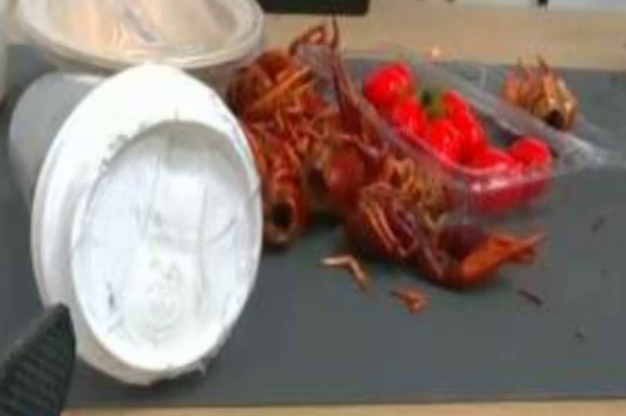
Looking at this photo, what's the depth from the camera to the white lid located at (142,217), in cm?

27.3 cm

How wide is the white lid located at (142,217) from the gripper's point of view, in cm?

8.9 cm

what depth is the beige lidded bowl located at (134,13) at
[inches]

18.6 in

